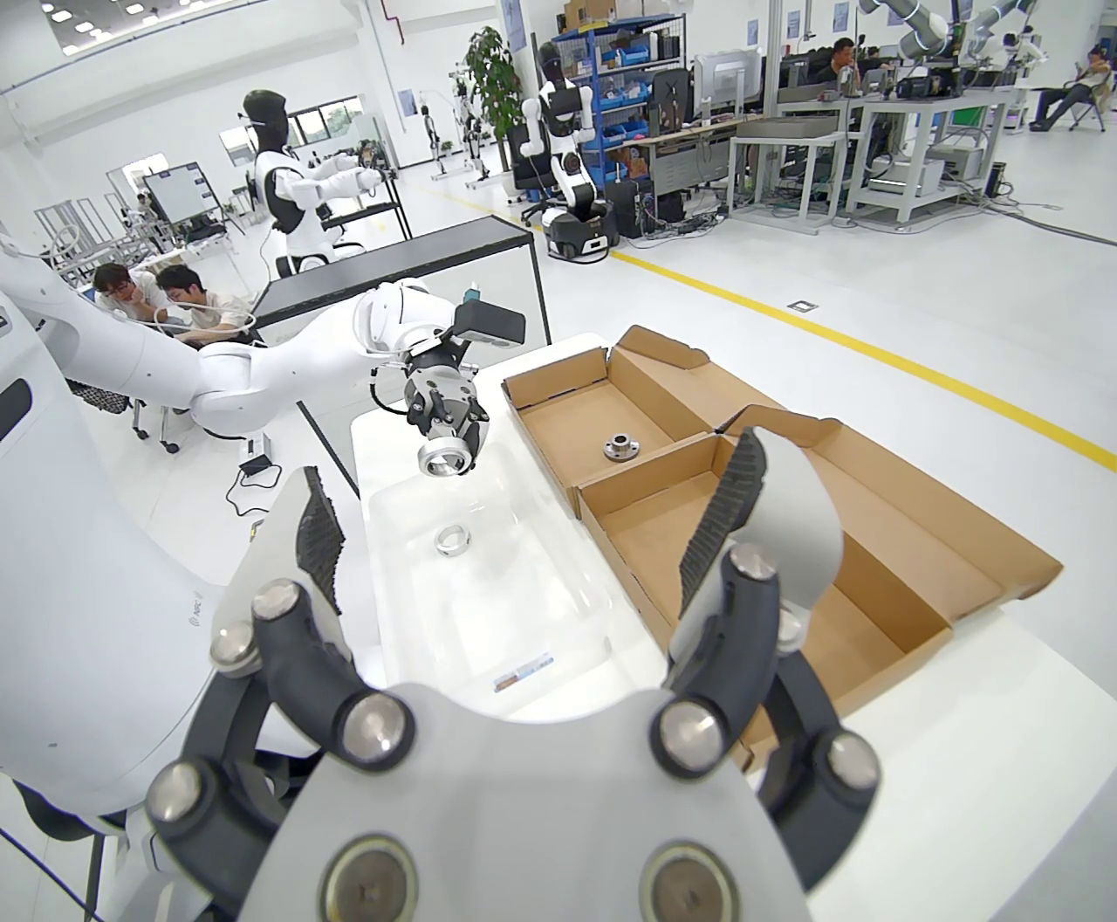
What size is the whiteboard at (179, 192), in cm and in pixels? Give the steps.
True size ≈ 52.2 cm
Endpoints: (157, 201), (208, 182)
Size in pixels = √((208 - 157)² + (201 - 182)²) = 54 px
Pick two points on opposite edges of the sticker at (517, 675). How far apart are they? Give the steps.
True size ≈ 6.8 cm
Endpoints: (494, 687), (553, 657)
Size in pixels = √((553 - 494)² + (687 - 657)²) = 66 px
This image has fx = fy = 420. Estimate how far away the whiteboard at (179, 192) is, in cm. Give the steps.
Distance from the camera = focal length · true size / size in pixels = 420 · 52.2 / 54 = 406.0 cm
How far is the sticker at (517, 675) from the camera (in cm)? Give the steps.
Distance from the camera = focal length · true size / size in pixels = 420 · 6.8 / 66 = 43.3 cm
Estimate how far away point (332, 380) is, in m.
0.527
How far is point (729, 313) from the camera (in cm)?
253.2
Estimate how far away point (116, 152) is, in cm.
464.9
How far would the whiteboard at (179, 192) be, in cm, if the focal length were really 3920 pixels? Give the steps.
Distance from the camera = focal length · true size / size in pixels = 3920 · 52.2 / 54 = 3789.3 cm
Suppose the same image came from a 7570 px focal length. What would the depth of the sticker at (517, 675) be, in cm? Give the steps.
Distance from the camera = focal length · true size / size in pixels = 7570 · 6.8 / 66 = 779.9 cm
